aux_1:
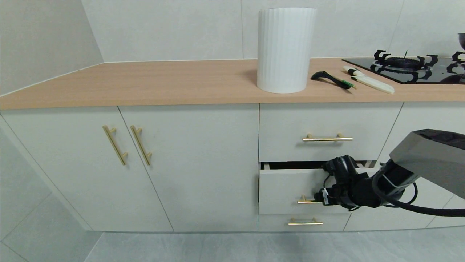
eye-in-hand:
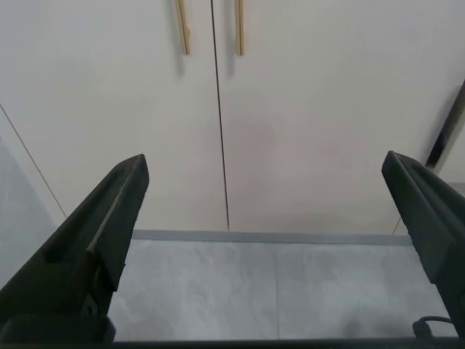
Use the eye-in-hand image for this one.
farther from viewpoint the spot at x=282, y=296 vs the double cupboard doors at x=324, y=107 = The spot at x=282, y=296.
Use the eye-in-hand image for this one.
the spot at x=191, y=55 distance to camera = 48 cm.
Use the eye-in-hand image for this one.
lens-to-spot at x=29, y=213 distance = 70 cm.
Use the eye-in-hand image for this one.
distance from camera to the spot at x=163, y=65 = 49 cm.
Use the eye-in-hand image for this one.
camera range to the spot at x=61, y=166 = 65 cm.
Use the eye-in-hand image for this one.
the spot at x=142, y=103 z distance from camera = 54 cm.
